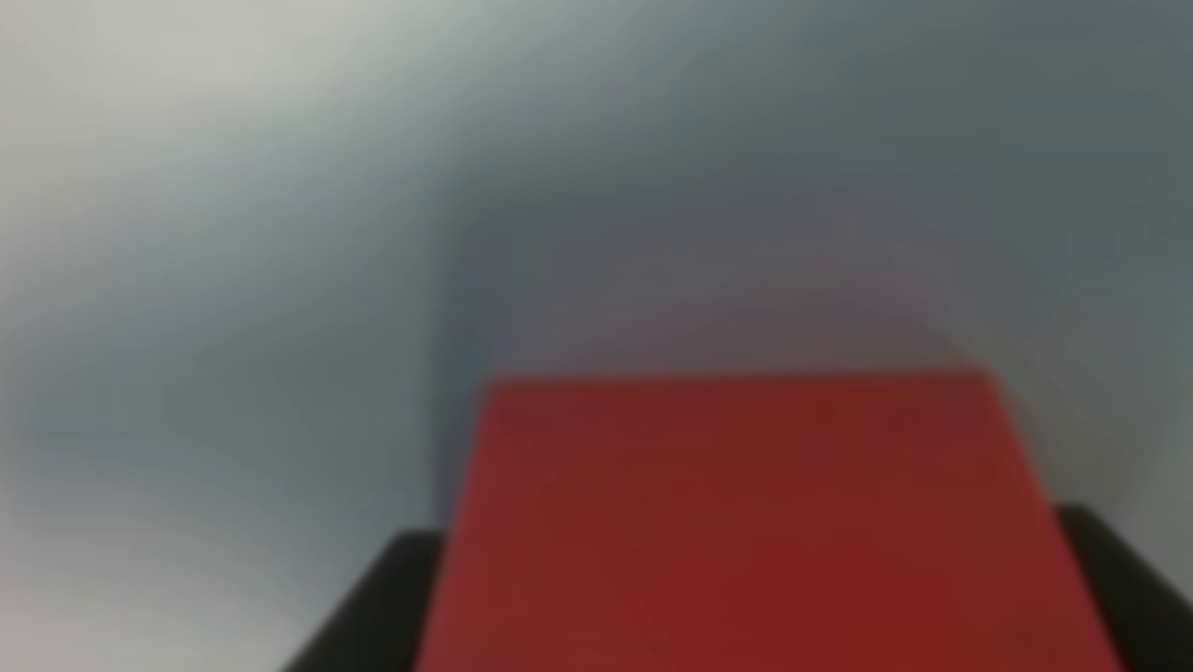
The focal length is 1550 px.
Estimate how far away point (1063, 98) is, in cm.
12.4
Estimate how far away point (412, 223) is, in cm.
12.5
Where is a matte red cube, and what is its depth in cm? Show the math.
Location: (731, 596)
Edge pixels: (435, 594), (1086, 594)
Apparent size = 1086 - 435 = 651 px
Real size ≈ 4.3 cm
Depth = focal length * real size / apparent size = 1550 * 4.3 / 651 = 10.2 cm
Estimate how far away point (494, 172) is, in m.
0.124
